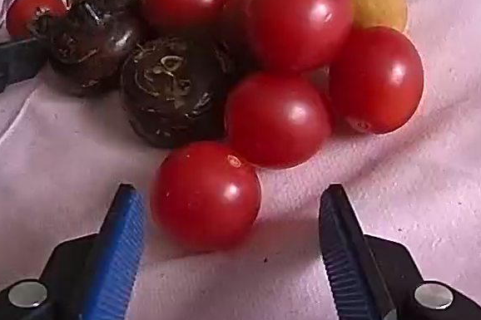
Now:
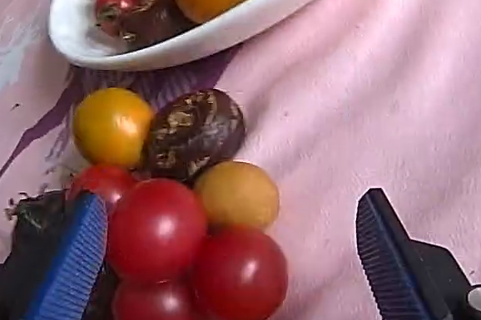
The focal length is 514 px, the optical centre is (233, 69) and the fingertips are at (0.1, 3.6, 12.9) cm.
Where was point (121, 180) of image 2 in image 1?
out of view
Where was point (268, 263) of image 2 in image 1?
[413, 71]
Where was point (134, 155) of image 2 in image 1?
out of view
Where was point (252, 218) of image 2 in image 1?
[394, 25]
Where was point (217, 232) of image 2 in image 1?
[360, 33]
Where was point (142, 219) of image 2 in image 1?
out of view
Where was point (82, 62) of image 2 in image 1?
out of view
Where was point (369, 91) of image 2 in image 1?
out of view
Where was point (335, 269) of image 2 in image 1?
[460, 95]
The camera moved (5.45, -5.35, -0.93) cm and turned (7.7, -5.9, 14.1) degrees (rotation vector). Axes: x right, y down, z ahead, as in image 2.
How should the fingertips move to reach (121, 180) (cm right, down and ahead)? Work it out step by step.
In image 1: out of view, so can't triangulate
Depth by eye ≈ 19.9 cm
Right of the camera ≈ -4.5 cm
Down from the camera ≈ 4.4 cm
From the fingertips = (right, down, depth) - fingertips = (-4.5, 4.4, 19.9) - (0.1, 3.6, 12.9) = (-4.6, 0.8, 7.0) cm
Between the fingers? no
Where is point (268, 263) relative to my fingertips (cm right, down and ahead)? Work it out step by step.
In image 1: (413, 71)
Lens distortion: large, but it mostly cancels out here
Corrected for the turn = (413, 71) rotated by (-7.7, 5.9, -14.1) degrees = (479, 89)
Disparity in x = 479 - 268 = 211 px
Pixels from centre = 479 - 233 = 246 px
Depth = (focal length × move right - pixels from centre × move ahead) / disparity = (514 × 5.45 - 246 × (-0.93)) / 211 = (2801.3 - (-228.78)) / 211 = 3030.08 / 211 = 14.4 cm
Right of the camera ≈ 1.0 cm
Down from the camera ≈ 5.7 cm
From the fingertips = (right, down, depth) - fingertips = (1.0, 5.7, 14.4) - (0.1, 3.6, 12.9) = (0.9, 2.1, 1.5) cm
Between the fingers? no
